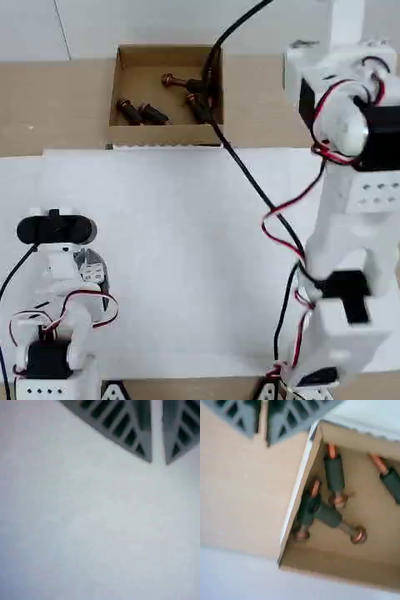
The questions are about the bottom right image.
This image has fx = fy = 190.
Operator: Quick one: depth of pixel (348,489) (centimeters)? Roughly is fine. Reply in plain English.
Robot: Looking through the camera, pixel (348,489) is about 28cm away.
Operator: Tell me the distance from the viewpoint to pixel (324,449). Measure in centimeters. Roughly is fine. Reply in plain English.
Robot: The range from the camera to pixel (324,449) is 25cm.
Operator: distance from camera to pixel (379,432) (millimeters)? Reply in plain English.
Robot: The z-distance from the camera to pixel (379,432) is 242mm.
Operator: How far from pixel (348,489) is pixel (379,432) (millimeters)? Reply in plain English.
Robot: Straight-line distance, pixel (379,432) to pixel (348,489): 88mm.
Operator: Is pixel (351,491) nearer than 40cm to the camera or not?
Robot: Yes.
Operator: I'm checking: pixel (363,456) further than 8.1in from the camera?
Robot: Yes.
